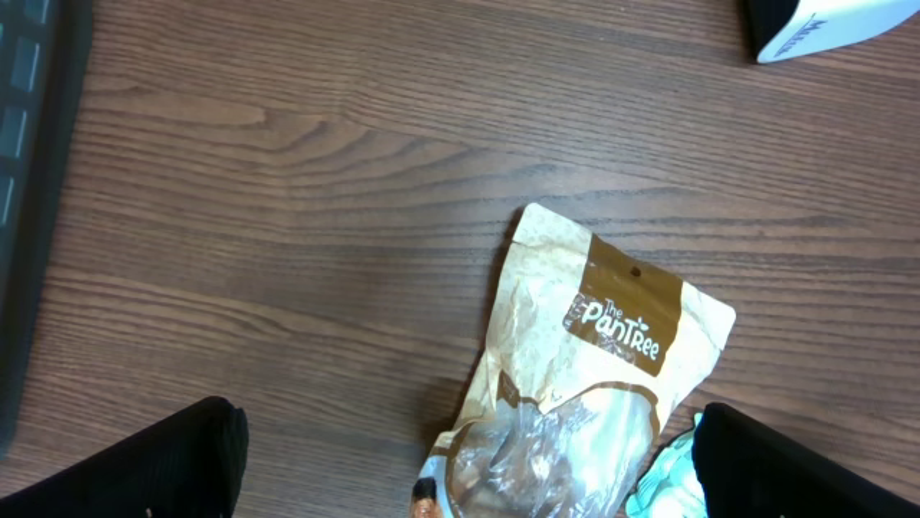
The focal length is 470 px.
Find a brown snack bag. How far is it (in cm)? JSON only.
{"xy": [608, 335], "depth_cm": 25.9}
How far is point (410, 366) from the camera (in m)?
0.296
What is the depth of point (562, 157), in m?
0.295
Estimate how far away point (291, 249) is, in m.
0.296
